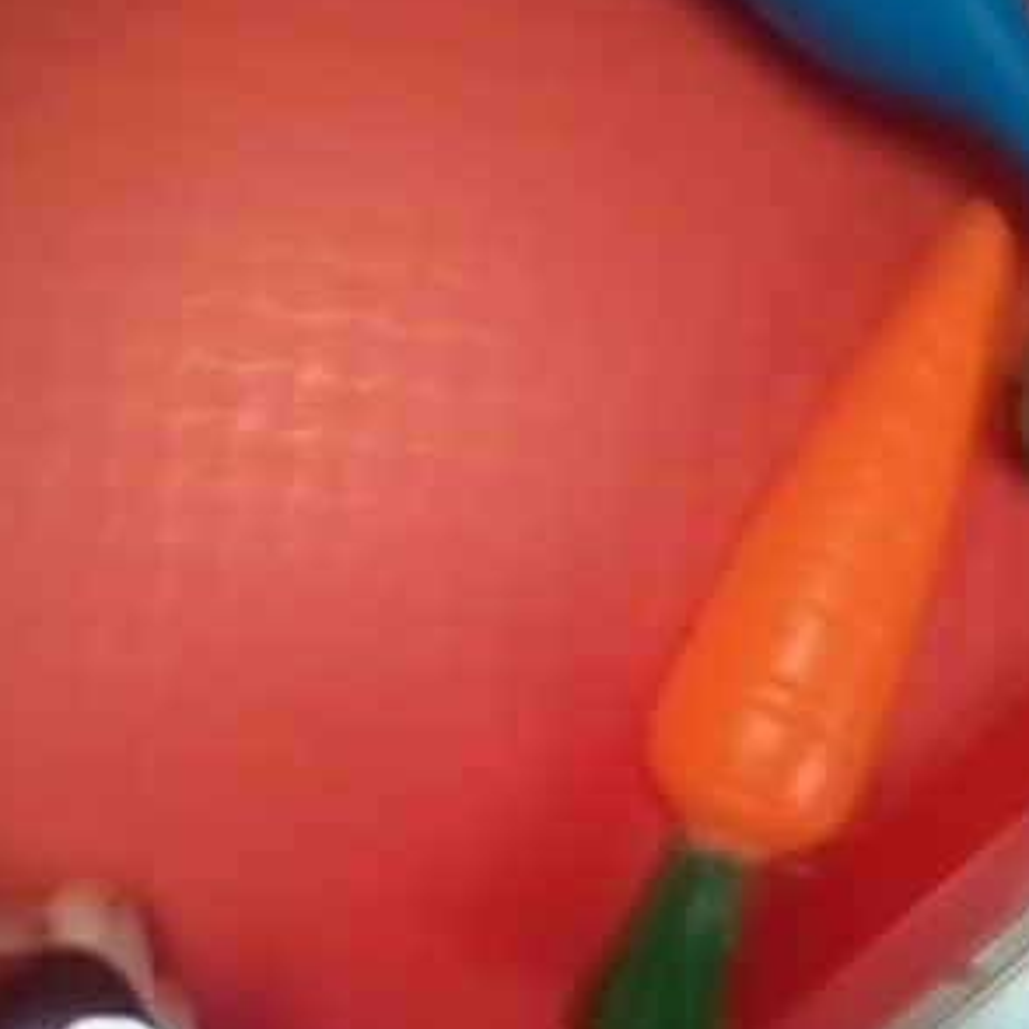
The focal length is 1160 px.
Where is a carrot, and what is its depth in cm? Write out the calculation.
Position in the image: (782, 684)
Endpoints: (707, 601), (900, 673)
Apparent span = √((900 - 707)² + (673 - 601)²) = 206 px
Actual span ≈ 2.8 cm
Depth = focal length · actual span / apparent span = 1160 · 2.8 / 206 = 15.8 cm
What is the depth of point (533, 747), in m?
0.170
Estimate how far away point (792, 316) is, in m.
0.174
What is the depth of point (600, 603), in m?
0.171
